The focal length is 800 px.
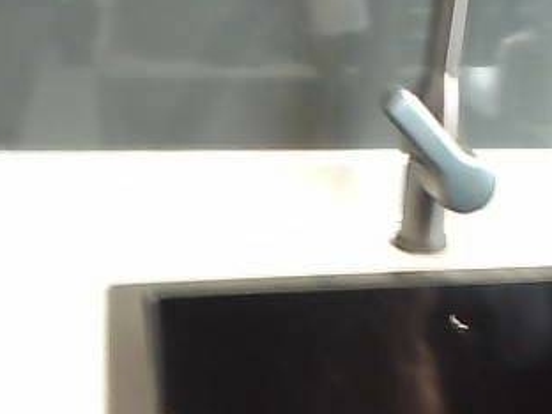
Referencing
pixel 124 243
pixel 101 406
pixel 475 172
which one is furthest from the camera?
pixel 124 243

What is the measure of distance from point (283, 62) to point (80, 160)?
0.181m

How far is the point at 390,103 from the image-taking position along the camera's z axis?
0.523 meters

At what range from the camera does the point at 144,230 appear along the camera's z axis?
2.094 feet

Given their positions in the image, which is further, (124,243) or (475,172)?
(124,243)

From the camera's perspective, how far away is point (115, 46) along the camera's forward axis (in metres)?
0.617

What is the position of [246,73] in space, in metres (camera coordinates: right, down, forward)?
(-0.024, -0.109, 0.645)

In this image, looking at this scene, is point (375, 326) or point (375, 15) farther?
point (375, 15)

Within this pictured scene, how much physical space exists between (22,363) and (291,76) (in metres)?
0.319

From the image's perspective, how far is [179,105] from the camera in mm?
644

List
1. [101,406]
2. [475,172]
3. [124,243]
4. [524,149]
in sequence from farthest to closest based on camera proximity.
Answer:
1. [524,149]
2. [124,243]
3. [475,172]
4. [101,406]

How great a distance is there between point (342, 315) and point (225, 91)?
207mm

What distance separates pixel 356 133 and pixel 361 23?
94 millimetres

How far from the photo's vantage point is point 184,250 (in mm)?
606

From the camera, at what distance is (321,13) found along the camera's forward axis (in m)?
0.640

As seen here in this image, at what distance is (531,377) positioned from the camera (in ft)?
2.011

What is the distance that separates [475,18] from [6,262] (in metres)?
0.420

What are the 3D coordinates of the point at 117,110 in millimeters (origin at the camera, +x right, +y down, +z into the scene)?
(-127, -77, 635)

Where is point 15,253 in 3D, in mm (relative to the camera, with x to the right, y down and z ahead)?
(-189, 34, 585)

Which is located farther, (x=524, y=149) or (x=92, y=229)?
(x=524, y=149)

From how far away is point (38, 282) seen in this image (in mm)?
544

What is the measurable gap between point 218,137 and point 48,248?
163 mm

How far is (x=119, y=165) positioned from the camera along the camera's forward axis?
63.8 cm
